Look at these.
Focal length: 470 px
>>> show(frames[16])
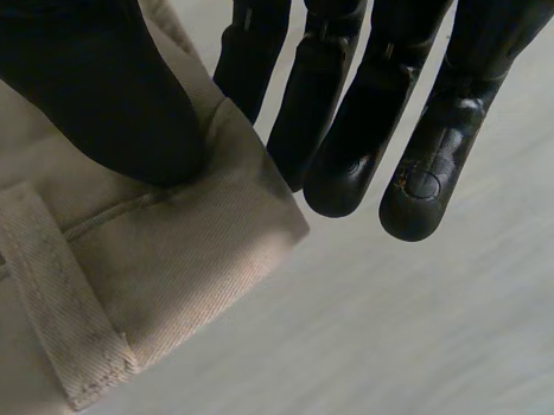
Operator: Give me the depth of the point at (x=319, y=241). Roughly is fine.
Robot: ~22 in
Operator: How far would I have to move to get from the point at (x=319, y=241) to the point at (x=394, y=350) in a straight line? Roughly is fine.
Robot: ~6 in
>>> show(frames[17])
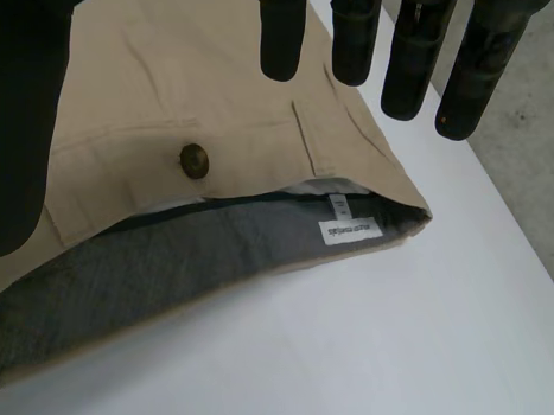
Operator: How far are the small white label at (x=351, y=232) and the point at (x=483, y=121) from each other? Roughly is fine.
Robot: ~18 in
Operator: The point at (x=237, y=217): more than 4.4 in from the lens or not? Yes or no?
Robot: Yes
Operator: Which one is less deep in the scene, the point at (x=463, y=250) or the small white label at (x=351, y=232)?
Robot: The small white label at (x=351, y=232)
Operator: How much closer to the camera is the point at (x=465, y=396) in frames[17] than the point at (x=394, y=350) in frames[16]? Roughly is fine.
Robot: 8 in
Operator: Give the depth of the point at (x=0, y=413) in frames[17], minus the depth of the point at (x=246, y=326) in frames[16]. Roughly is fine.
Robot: -15 in
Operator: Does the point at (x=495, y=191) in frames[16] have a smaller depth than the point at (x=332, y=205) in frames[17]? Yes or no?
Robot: No
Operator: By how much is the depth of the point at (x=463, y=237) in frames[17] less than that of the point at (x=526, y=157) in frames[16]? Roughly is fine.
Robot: 3 in
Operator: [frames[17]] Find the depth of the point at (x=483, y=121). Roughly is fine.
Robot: ~27 in
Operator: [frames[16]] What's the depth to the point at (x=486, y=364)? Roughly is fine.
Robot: ~21 in
